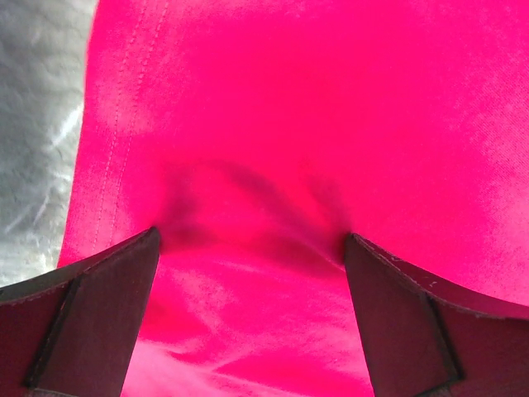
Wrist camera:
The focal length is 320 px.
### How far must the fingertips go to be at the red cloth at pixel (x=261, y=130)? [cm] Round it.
5

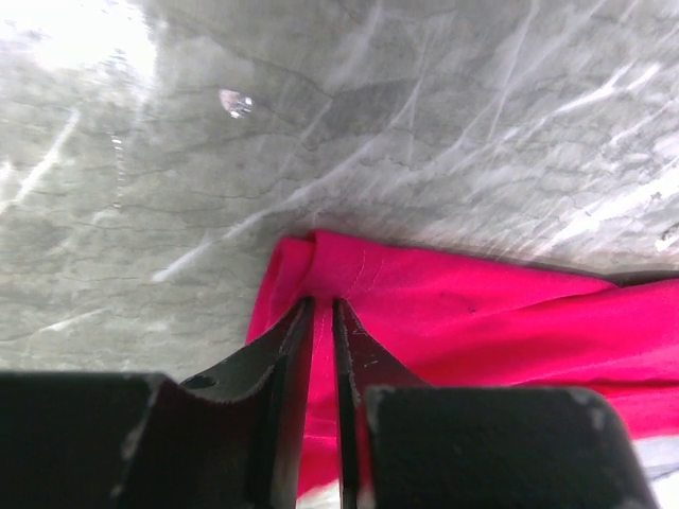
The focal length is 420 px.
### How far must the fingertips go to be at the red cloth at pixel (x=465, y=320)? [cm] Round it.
6

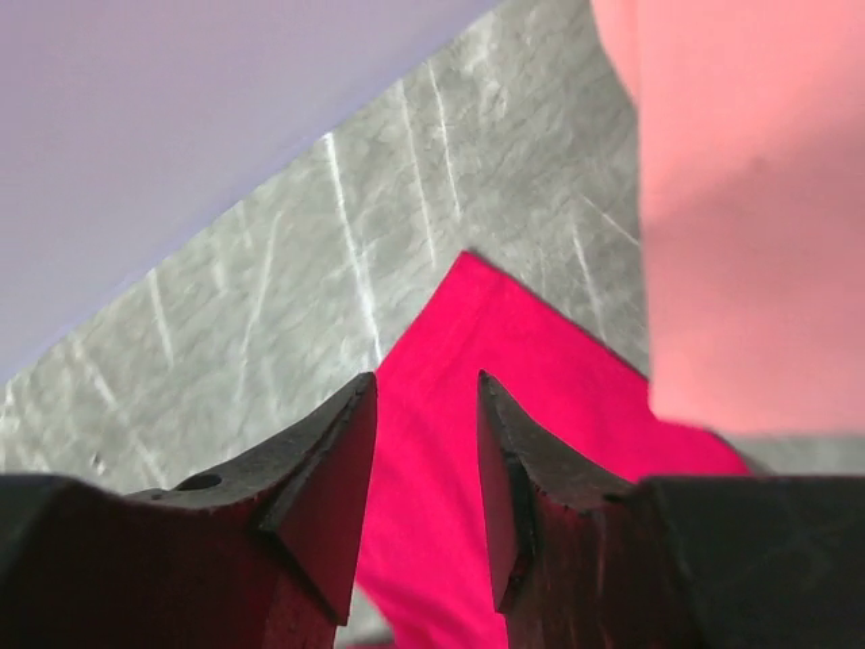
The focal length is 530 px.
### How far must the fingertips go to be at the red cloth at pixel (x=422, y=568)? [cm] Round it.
18

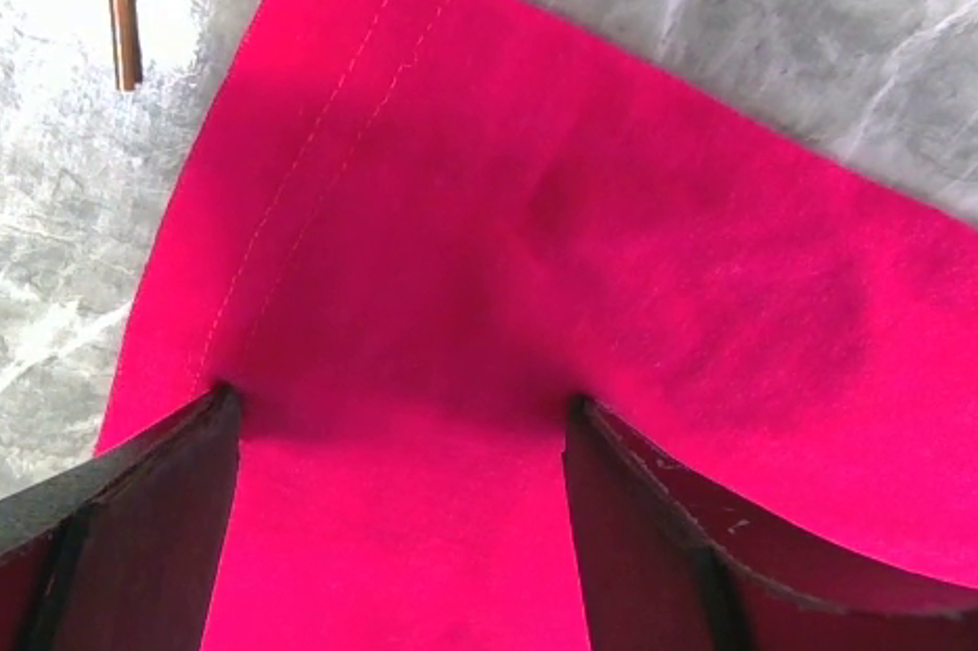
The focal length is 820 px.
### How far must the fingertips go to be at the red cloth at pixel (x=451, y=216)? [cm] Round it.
4

